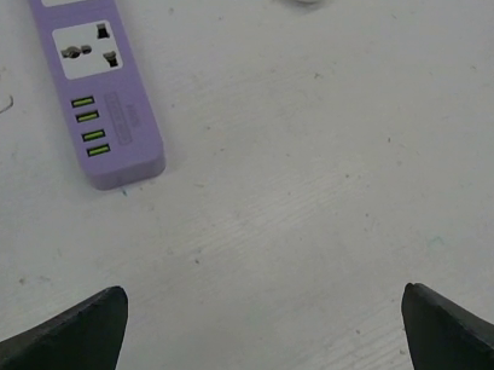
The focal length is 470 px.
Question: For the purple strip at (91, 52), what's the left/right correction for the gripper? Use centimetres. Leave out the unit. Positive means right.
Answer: -11.2

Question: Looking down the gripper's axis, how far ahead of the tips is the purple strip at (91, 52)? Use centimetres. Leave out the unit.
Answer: 18.0

